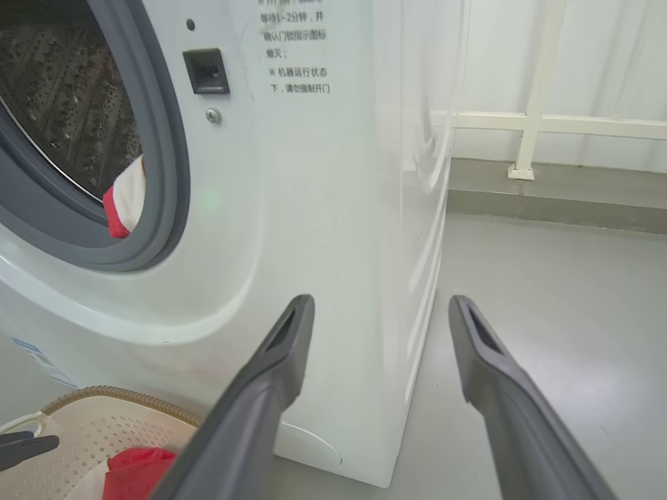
> Under 29 inches from the camera, the hanging garment at pixel (124,202)? Answer yes or no.
Yes.
> whats closer to the camera the white railing at pixel (538,126) or the steel drum at pixel (64,105)
Use a full sentence.
Of the steel drum at pixel (64,105) and the white railing at pixel (538,126), the one nearer the lens is the steel drum.
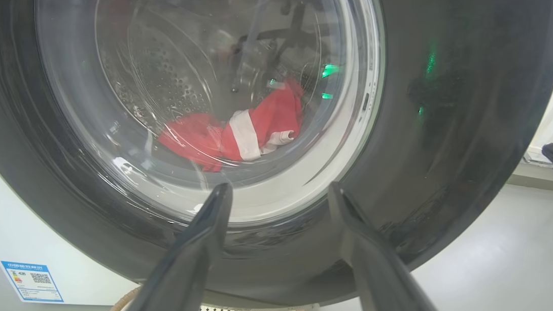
> Under 8.2 inches from the camera, pixel (224,117)? Answer yes or no.
No.
> whats closer to the camera pixel (127,148) or the red clothes at pixel (238,135)
Use a full sentence.
Of the red clothes at pixel (238,135) and pixel (127,148), the one nearer the lens is pixel (127,148).
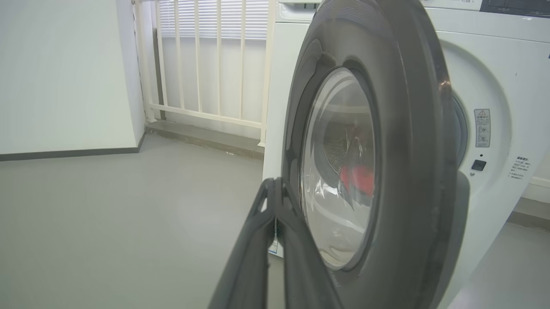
> Under 88 inches from the camera, pixel (102,149)? Answer yes or no.
Yes.
> whats closer to the camera pixel (175,102) or pixel (235,72)
Use a full sentence.
Of pixel (235,72) and pixel (175,102), the one nearer the lens is pixel (235,72).
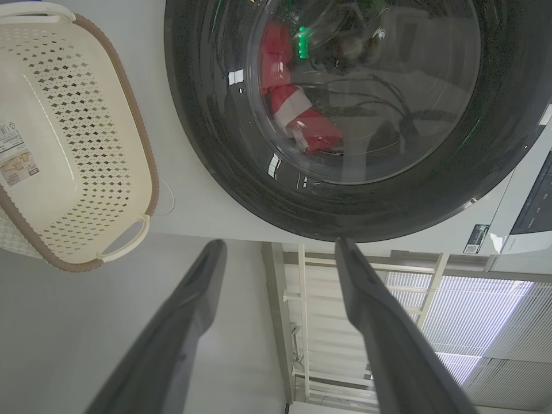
> Under 10 inches from the camera, the control panel at pixel (551,190)? Answer yes or no.
No.
> whats closer to the camera pixel (491,125) or pixel (499,384)
Use a full sentence.
Of pixel (499,384) and pixel (491,125), the one nearer the lens is pixel (491,125).
